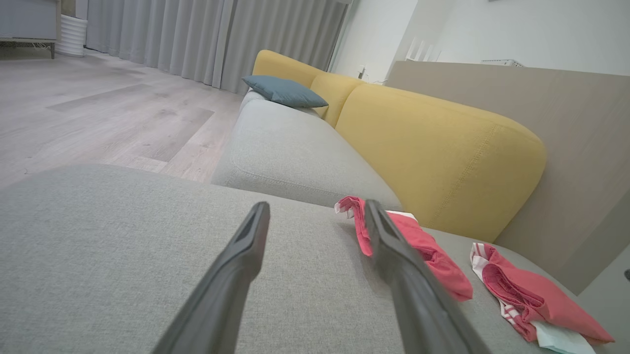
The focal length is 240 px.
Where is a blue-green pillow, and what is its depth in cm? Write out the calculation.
Position in the image: (283, 91)
Endpoints: (242, 79), (328, 104)
Apparent size = sqrt((328 - 242)^2 + (104 - 79)^2) = 90 px
True size: about 65.5 cm
Distance from the camera = focal length * true size / apparent size = 240 * 65.5 / 90 = 174.7 cm
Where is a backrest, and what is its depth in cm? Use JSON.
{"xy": [458, 159], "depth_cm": 66.2}
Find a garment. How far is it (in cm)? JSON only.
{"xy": [447, 272], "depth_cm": 29.7}
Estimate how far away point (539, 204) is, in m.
0.714
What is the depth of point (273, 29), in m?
3.191
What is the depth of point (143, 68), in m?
2.905
